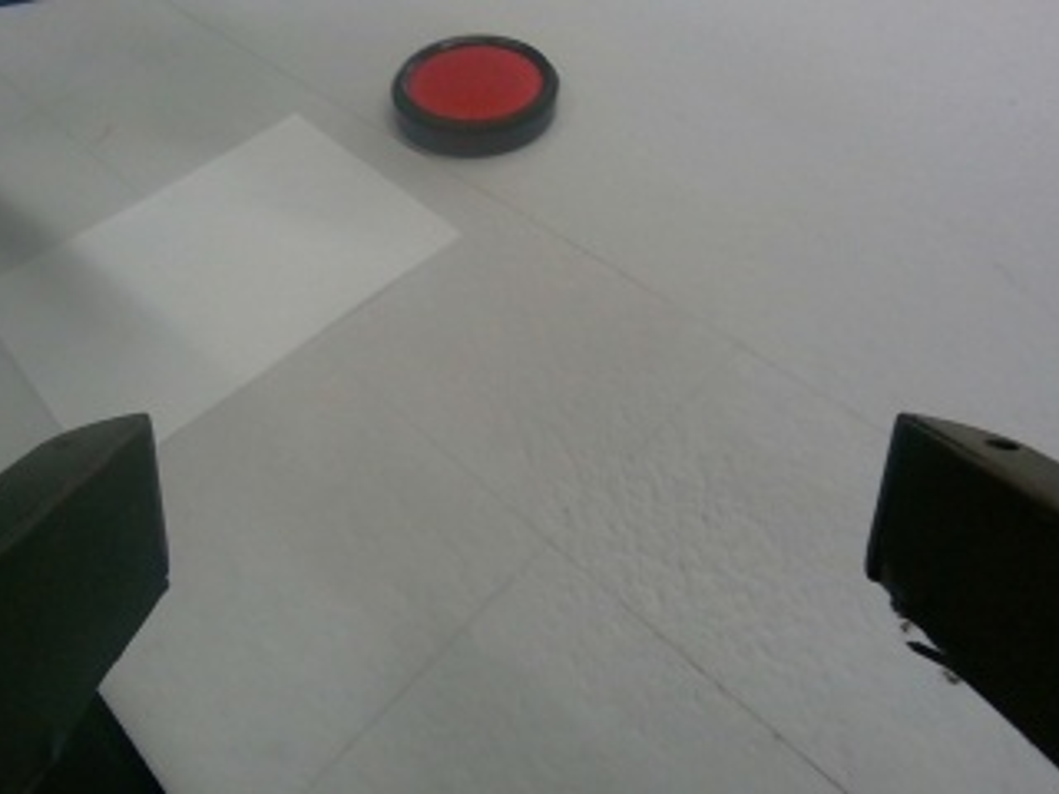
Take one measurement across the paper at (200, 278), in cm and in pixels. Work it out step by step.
Real size ≈ 14.7 cm
Edge pixels: (33, 390), (369, 166)
Size in the image = √((369 − 33)² + (390 − 166)²) = 404 px
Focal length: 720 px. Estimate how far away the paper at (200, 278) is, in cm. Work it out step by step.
Depth = focal length × real size / size in the image = 720 × 14.7 / 404 = 26.2 cm
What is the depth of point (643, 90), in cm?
30.7
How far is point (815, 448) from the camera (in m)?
0.205
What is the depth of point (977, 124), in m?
0.281
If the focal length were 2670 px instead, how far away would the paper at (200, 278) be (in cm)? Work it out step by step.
Depth = focal length × real size / size in the image = 2670 × 14.7 / 404 = 97.2 cm
